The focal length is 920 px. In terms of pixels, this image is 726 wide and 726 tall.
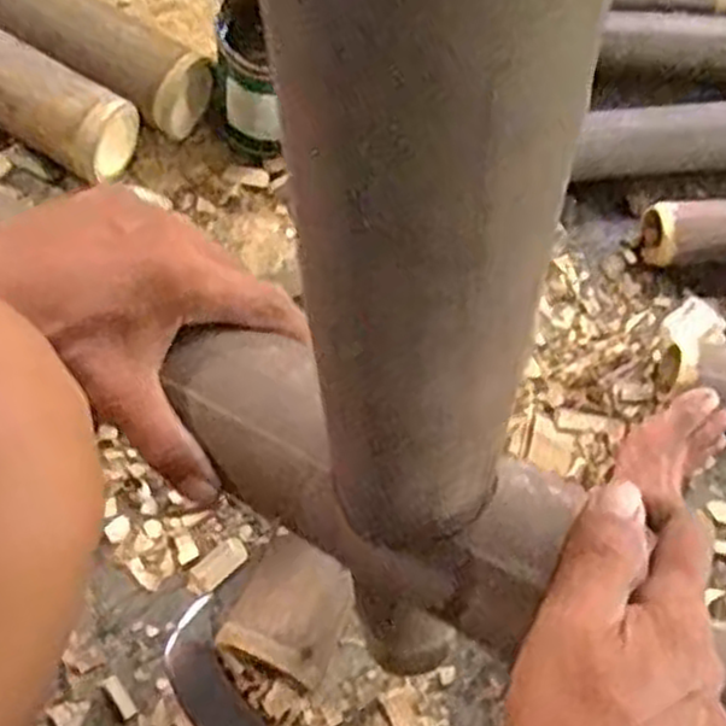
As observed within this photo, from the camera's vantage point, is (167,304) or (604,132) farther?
(604,132)

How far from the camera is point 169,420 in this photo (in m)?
0.394

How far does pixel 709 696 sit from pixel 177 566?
473 mm

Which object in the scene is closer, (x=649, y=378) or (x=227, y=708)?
(x=227, y=708)

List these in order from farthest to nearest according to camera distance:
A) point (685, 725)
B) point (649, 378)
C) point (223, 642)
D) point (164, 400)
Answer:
point (649, 378)
point (223, 642)
point (164, 400)
point (685, 725)

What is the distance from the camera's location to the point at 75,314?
380 mm

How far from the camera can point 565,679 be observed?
31.2 centimetres

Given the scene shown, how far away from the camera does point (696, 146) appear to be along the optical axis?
837 mm

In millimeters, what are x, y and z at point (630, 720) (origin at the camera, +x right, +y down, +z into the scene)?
(90, 120, 304)

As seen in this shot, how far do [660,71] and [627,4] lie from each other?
6.9cm

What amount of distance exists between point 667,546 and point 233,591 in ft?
1.426

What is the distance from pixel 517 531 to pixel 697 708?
89mm

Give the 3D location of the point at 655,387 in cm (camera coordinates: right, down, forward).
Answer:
(25.2, 2.2, 79.9)

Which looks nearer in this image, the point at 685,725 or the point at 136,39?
the point at 685,725

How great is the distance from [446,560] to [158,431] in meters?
0.134

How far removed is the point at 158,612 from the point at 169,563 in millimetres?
38

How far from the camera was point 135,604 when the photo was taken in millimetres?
701

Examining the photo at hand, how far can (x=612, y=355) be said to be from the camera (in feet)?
2.650

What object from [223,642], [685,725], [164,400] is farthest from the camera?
[223,642]

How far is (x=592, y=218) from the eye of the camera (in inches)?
34.26

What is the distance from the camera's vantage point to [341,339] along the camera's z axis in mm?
267

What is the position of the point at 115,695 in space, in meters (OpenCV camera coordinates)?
(-0.186, 0.249, 0.673)

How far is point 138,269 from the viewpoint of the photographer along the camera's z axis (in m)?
0.393
